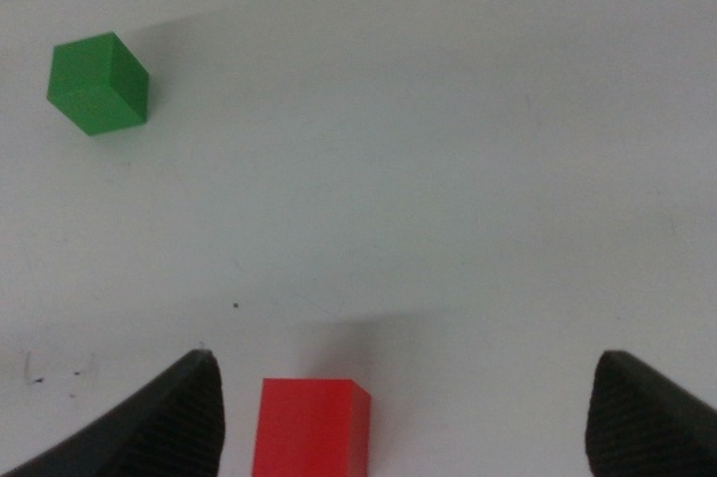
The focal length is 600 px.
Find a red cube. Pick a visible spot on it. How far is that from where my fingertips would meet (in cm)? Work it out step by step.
Where the fingertips would meet: pixel (400, 402), depth ≈ 11.9 cm
Red cube: pixel (313, 410), depth ≈ 30.2 cm
Ahead = object depth - fingertip depth = 30.2 - 11.9 = 18.3 cm
Right of the fingertips ≈ -3.2 cm
Down from the fingertips ≈ 5.4 cm
Total distance = √(ahead² + right² + down²) = √(18.3² + (-3.2)² + 5.4²) = 19.3 cm
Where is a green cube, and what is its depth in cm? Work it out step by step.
Location: (99, 76)
Edge pixels: (47, 96), (147, 73)
Size in pixels = √((147 - 47)² + (96 - 73)²) = 103 px
True size ≈ 7.7 cm
Depth = focal length × true size / size in pixels = 600 × 7.7 / 103 = 44.9 cm
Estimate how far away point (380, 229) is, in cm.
39.7
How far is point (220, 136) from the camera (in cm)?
45.9
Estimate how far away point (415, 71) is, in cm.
44.6
